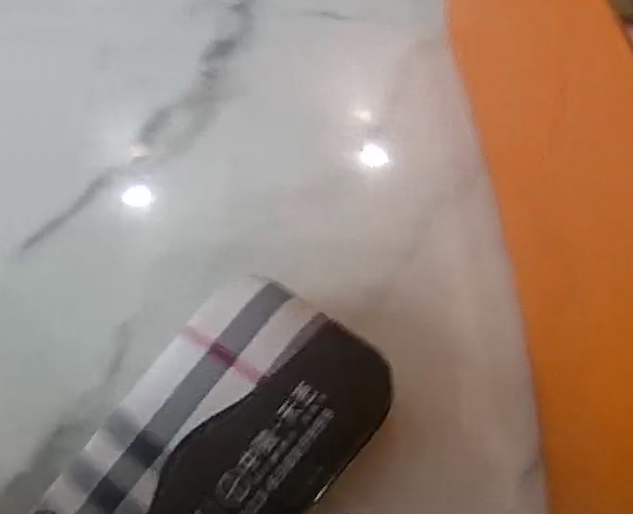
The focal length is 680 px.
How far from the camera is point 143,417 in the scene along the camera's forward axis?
175 mm

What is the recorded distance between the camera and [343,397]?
175 mm

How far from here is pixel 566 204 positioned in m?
0.147

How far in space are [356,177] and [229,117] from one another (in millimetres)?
56

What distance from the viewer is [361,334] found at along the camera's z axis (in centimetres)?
20.6

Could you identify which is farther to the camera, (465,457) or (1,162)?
(1,162)

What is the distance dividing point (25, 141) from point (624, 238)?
0.234 m

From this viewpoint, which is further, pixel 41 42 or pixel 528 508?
pixel 41 42

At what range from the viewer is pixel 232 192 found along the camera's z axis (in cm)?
23.8

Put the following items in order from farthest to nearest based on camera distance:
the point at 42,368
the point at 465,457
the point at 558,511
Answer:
the point at 42,368 → the point at 465,457 → the point at 558,511

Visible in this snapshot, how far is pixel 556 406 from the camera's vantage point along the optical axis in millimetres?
165

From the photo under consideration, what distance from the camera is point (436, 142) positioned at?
0.787ft

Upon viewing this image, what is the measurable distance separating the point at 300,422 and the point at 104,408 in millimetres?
69

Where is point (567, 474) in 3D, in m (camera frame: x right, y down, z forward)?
(0.062, 0.050, 0.154)

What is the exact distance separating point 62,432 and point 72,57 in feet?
0.569

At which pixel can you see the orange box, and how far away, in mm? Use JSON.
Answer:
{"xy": [580, 202], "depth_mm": 136}

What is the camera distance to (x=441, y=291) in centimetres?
21.1

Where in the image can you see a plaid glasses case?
(229, 453)

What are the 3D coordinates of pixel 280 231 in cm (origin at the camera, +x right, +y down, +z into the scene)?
(-1.2, -0.8, 22.8)
